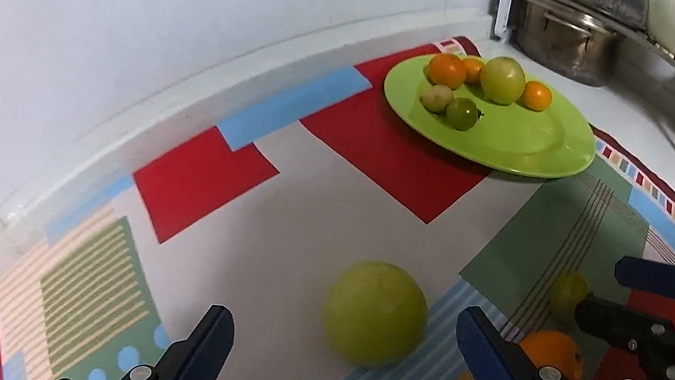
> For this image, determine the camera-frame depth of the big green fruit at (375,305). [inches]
Approx. 4.8 inches
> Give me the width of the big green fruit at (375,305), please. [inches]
Approx. 1.7 inches
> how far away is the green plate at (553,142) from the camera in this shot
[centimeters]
Approx. 24.6 centimeters
